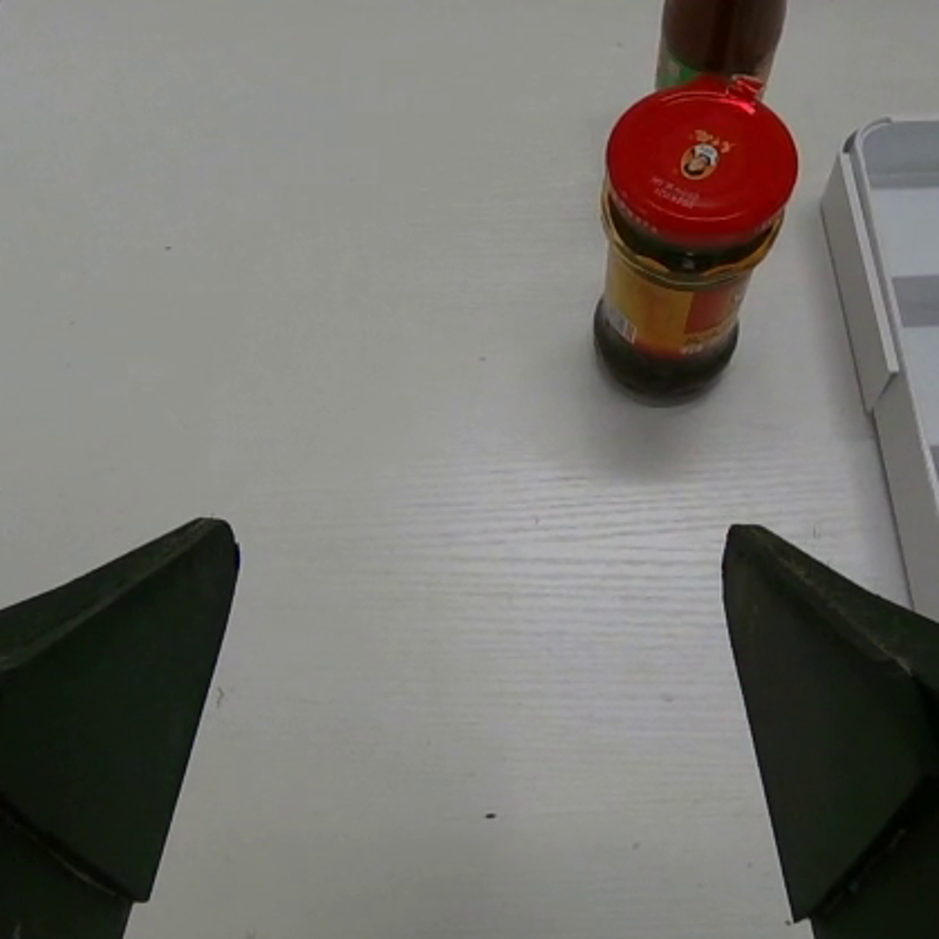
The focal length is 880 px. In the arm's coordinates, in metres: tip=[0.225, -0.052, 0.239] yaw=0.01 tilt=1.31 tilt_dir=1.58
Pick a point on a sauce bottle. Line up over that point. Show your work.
Sauce bottle: pixel (724, 10)
Where the gripper would land: (507, 719)
Gap right in the picture ≈ 0.092 m
Gap up in the picture ≈ 0.262 m
Picture right, in the arm's axes = (cos(yaw), sin(yaw)) = (cos(0.01), sin(0.01)) = (1.000, 0.010)
Picture up, in the arm's axes = (-sin(yaw), cos(yaw)) = (-0.010, 1.000)
Move = gap right × picture right + gap up × picture up = 0.092 × (1.000, 0.010) + 0.262 × (-0.010, 1.000) = (0.089, 0.263) m
New position = tip + move = (0.225, -0.052) + (0.089, 0.263) = (0.314, 0.211) m
Length of the move = √(0.089² + 0.263²) = 0.278 m
Lined up before the move (within 0.02 m)? 0.278 ≥ 0.02, so no
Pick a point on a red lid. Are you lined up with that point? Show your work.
Red lid: pixel (704, 164)
Where the gripper would land: (507, 719)
Gap right in the picture ≈ 0.070 m
Gap up in the picture ≈ 0.162 m
Picture right, in the arm's axes = (cos(yaw), sin(yaw)) = (cos(0.01), sin(0.01)) = (1.000, 0.010)
Picture up, in the arm's axes = (-sin(yaw), cos(yaw)) = (-0.010, 1.000)
Move = gap right × picture right + gap up × picture up = 0.070 × (1.000, 0.010) + 0.162 × (-0.010, 1.000) = (0.068, 0.163) m
New position = tip + move = (0.225, -0.052) + (0.068, 0.163) = (0.293, 0.111) m
Length of the move = √(0.068² + 0.163²) = 0.177 m
Lined up (within 0.02 m)? 0.177 ≥ 0.02, so no
